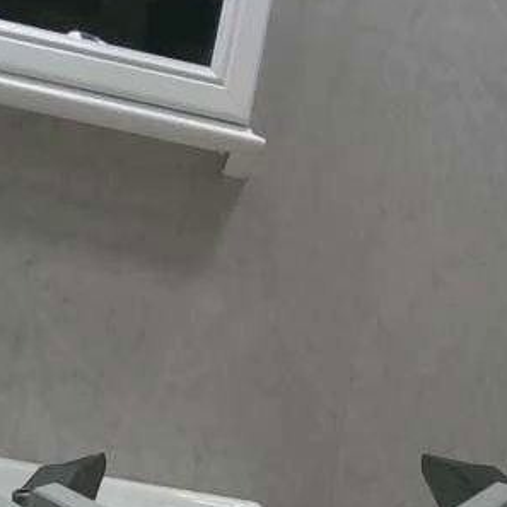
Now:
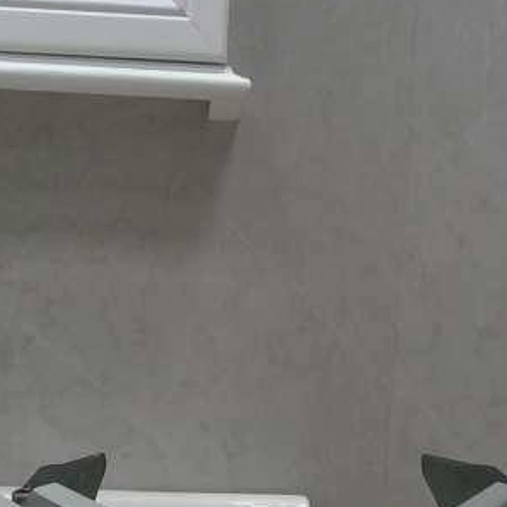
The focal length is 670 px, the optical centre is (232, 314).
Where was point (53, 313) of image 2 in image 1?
[67, 310]
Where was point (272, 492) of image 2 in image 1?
[229, 495]
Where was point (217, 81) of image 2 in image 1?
[239, 136]
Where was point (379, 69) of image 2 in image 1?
[363, 157]
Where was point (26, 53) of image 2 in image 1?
[95, 92]
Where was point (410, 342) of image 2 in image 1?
[363, 380]
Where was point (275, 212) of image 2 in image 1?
[266, 255]
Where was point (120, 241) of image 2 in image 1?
[134, 259]
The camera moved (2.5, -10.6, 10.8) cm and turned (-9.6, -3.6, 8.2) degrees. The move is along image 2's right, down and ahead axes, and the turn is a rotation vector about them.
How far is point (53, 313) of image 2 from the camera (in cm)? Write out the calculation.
Same point in image 1: (67, 310)
Lens distortion: small
Corrected for the turn = (67, 310) rotated by (9.6, 3.6, -8.2) degrees = (102, 218)
Parallax in y = 218 - 313 = -95 px
Pixels from centre = 218 - 314 = -96 px
Depth = (focal length * move down - pixels from centre * move ahead) / parallax = (670 * (-10.6) - (-96) * 10.8) / (-95) = (-7102 - (-1036.8)) / (-95) = -6065.2 / (-95) = 63.8 cm
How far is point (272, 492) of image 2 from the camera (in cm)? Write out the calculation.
Same point in image 1: (229, 495)
Lens distortion: small
Corrected for the turn = (229, 495) rotated by (9.6, 3.6, -8.2) degrees = (288, 375)
Parallax in y = 375 - 492 = -117 px
Pixels from centre = 375 - 314 = 61 px
Depth = (focal length * move down - pixels from centre * move ahead) / parallax = (670 * (-10.6) - 61 * 10.8) / (-117) = (-7102 - 658.8) / (-117) = -7760.8 / (-117) = 66.3 cm
